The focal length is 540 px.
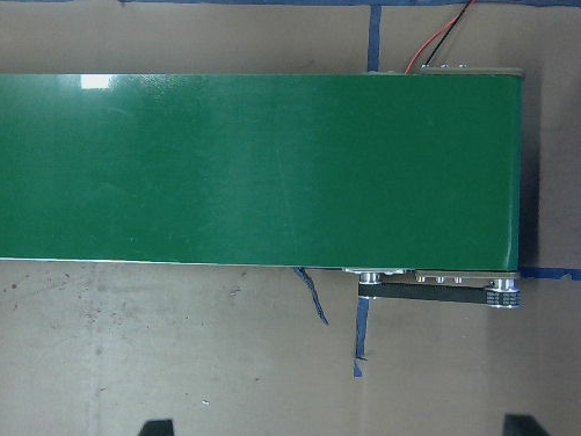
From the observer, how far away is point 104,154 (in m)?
0.432

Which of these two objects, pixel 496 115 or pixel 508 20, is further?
pixel 508 20

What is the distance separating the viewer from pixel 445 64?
482 millimetres

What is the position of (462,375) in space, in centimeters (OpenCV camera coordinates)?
(15.5, 14.2, 48.2)

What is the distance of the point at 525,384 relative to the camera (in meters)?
0.478

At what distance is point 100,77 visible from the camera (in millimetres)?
431

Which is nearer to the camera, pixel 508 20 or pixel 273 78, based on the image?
pixel 273 78

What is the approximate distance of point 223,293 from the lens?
497 millimetres

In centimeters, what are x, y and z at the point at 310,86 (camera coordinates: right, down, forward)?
(1.5, -10.1, 41.7)

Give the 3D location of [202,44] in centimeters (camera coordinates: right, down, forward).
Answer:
(-8.0, -15.8, 49.7)

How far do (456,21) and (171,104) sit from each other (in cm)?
26.0

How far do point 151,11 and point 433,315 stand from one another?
378 millimetres

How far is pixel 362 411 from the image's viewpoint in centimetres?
48.8

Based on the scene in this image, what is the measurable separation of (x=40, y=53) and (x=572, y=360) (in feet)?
1.841

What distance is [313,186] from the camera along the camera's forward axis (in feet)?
1.371

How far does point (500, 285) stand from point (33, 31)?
1.539 ft

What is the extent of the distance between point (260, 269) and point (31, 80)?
9.68 inches

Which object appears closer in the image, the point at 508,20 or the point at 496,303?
the point at 496,303

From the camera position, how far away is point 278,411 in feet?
1.621

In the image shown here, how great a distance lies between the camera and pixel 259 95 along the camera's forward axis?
421 millimetres

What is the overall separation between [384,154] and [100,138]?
224 millimetres
